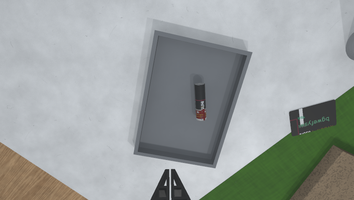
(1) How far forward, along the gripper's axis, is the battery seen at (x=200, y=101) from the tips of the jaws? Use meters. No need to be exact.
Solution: About 0.20 m.
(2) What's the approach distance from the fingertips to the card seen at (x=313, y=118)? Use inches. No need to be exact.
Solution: About 8 in.
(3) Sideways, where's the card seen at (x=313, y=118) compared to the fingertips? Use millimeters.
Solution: 272 mm to the right.
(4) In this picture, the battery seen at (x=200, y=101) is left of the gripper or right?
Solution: Right.
